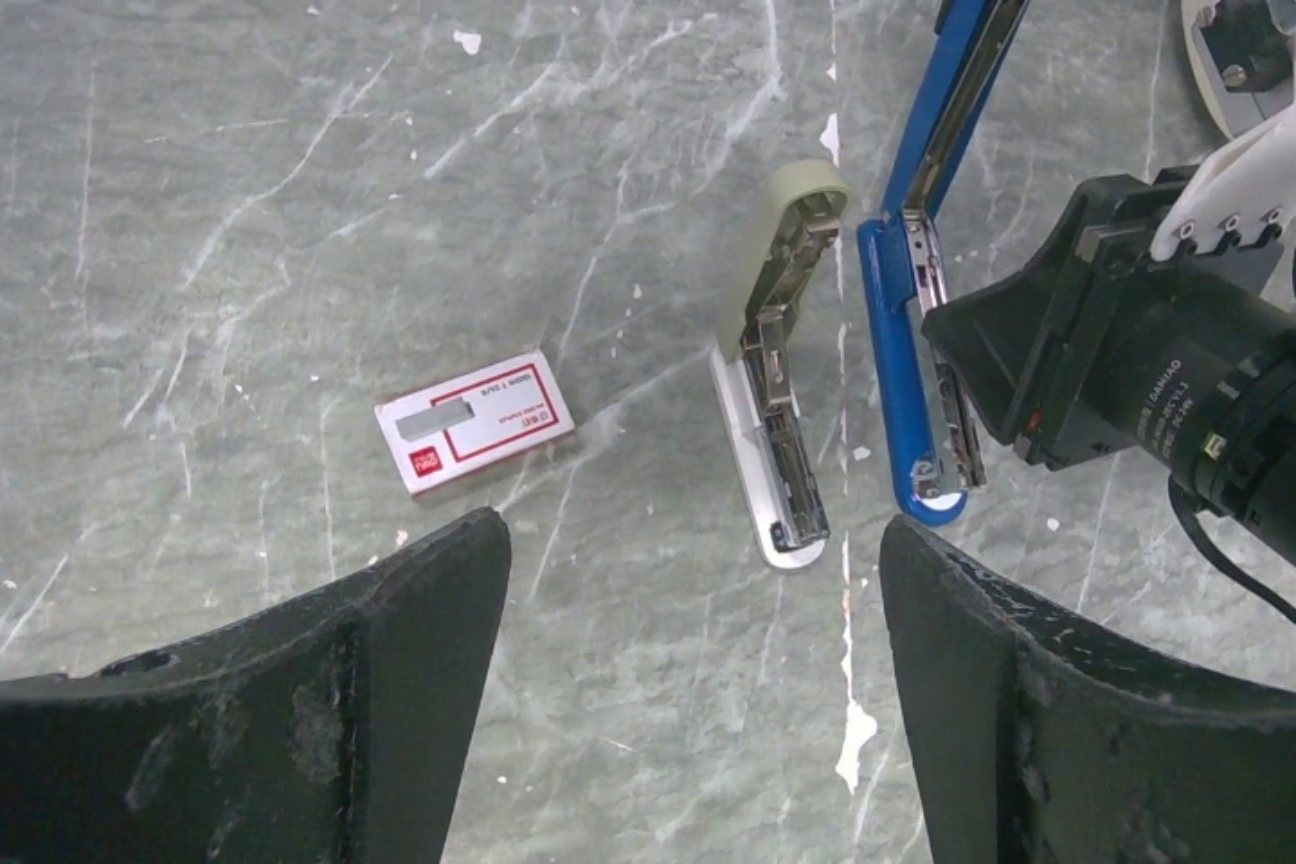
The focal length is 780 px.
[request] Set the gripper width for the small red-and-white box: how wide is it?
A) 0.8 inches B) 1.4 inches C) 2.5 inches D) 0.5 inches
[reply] B
